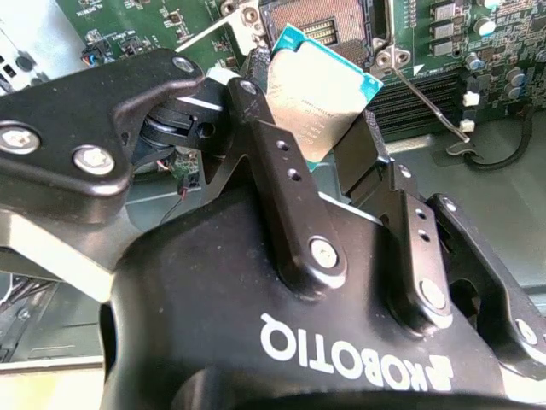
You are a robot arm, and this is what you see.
Query: How far is the spot at (421, 324) from me, looking through this camera (cm)? Tell me briefly.
Result: The depth is 6.5 cm.
Query: Check if the spot at (156, 313) is closer to camera than the spot at (505, 39). (Y/N)
Result: Y.
Query: Find the distance between the spot at (212, 211) and the camera. Use cm. Tell me briefly.
Result: Roughly 6.6 cm from the viewpoint.
Query: Quick one: depth of the spot at (155, 39) (cm)? Tell me briefly.
Result: Somewhere near 20.9 cm.
Query: What's the z-distance of the spot at (438, 310) from the camera (cm)? Tell me briefly.
Result: It's 6.5 cm away.
Query: distance from camera to the spot at (529, 237) (cm)? Tell me briefly.
Result: The spot at (529, 237) sits about 18.0 cm away.
